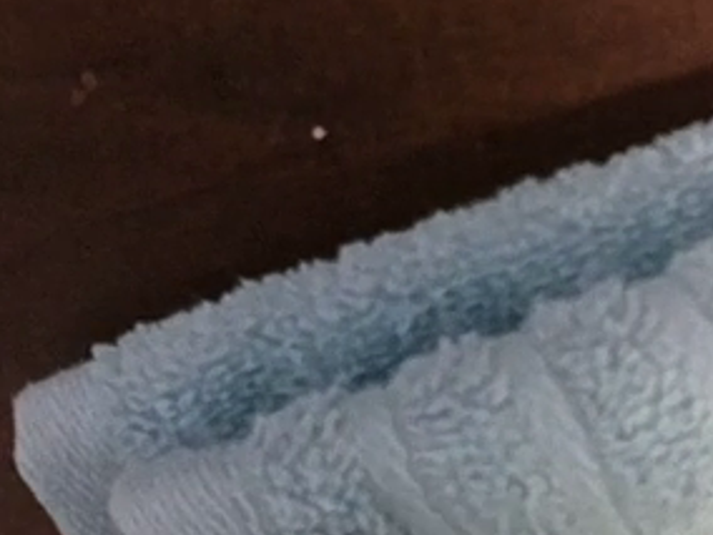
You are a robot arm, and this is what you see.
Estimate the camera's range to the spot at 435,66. about 91 mm
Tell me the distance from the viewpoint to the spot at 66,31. about 94 mm
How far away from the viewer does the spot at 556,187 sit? about 86 mm
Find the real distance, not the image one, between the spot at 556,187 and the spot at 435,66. about 19 mm
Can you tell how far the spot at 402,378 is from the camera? about 83 mm
